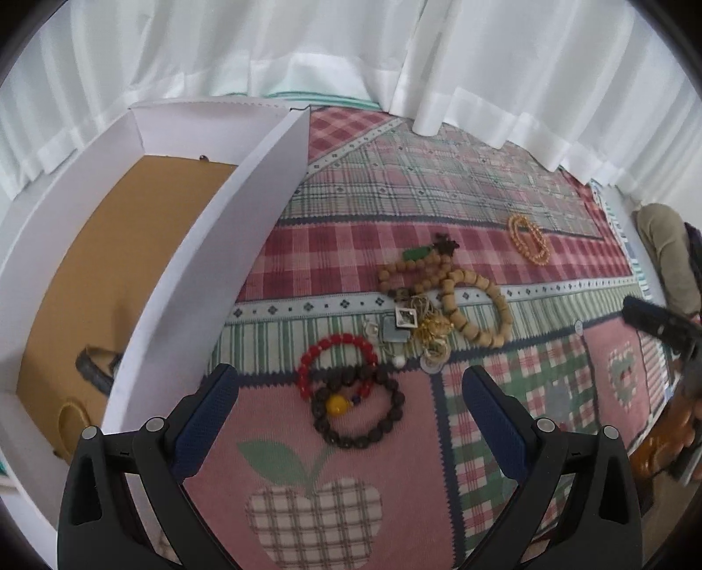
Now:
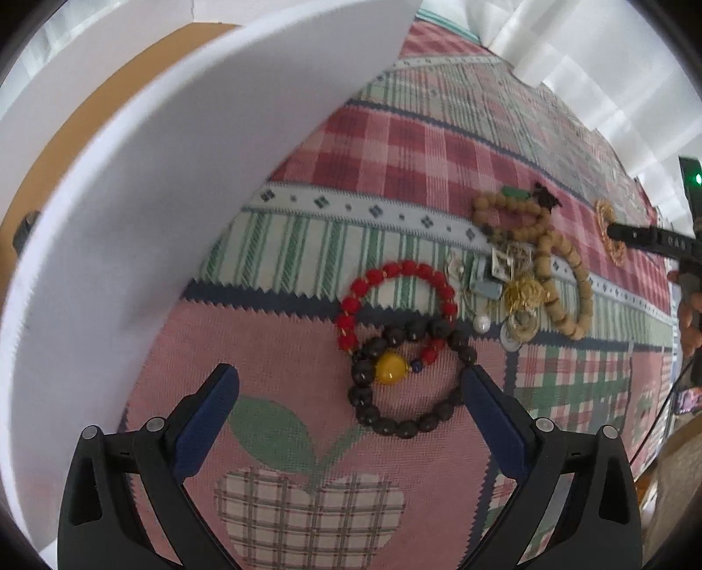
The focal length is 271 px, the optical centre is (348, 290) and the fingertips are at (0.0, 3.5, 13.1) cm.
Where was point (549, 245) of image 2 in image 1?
[451, 284]
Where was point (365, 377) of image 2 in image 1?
[320, 413]
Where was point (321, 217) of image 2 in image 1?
[274, 320]
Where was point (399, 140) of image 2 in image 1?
[317, 245]
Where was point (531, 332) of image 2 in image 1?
[445, 356]
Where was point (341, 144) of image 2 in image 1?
[277, 263]
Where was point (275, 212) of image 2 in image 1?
[245, 323]
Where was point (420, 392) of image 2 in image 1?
[365, 416]
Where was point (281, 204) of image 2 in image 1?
[248, 316]
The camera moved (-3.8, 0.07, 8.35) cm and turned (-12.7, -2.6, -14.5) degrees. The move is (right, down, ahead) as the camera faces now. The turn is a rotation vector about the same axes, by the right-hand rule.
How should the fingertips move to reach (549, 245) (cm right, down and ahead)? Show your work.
In image 1: (451, 284)
Lens distortion: too large to triangulate
Estimated depth ≈ 17.0 cm
Right of the camera ≈ 15.9 cm
Down from the camera ≈ -3.6 cm
From the fingertips = (right, down, depth) − fingertips = (15.9, -3.6, 17.0) − (0.0, 3.5, 13.1) = (15.9, -7.1, 3.9) cm
If I closed now, would that point be between the fingertips? no
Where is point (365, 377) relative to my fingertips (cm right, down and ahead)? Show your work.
In image 1: (320, 413)
Lens distortion: too large to triangulate
Estimated depth ≈ 12.5 cm
Right of the camera ≈ 0.8 cm
Down from the camera ≈ 4.2 cm
From the fingertips = (right, down, depth) − fingertips = (0.8, 4.2, 12.5) − (0.0, 3.5, 13.1) = (0.8, 0.7, -0.6) cm
If I closed now, would that point be between the fingertips? yes
